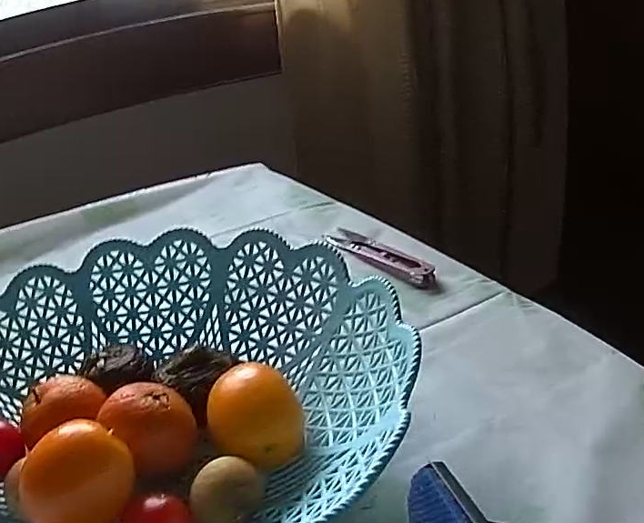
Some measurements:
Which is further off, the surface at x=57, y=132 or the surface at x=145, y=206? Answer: The surface at x=57, y=132.
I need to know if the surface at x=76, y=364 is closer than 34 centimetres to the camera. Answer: Yes.
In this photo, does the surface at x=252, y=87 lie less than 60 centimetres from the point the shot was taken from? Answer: No.
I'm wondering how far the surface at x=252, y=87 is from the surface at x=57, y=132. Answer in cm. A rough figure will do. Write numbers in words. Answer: Thirty-one centimetres.
